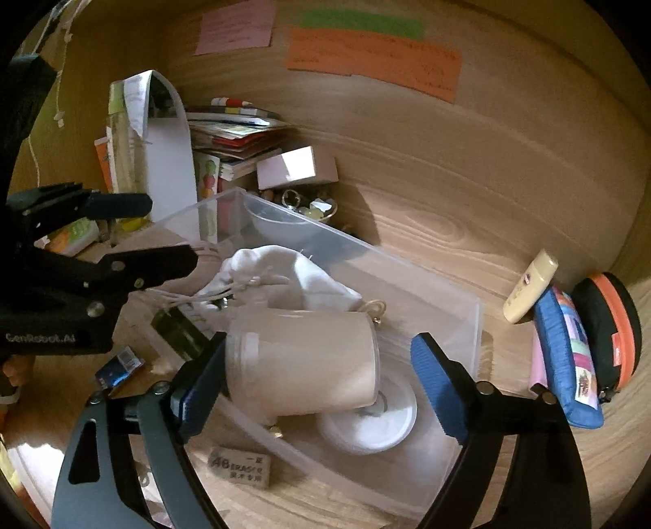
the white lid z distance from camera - 0.132 metres
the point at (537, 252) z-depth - 0.237 metres
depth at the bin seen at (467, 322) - 0.168 metres
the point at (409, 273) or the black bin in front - no black bin in this image
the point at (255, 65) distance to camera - 0.250 metres
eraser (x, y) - (240, 465)
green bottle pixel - not visible
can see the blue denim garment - no
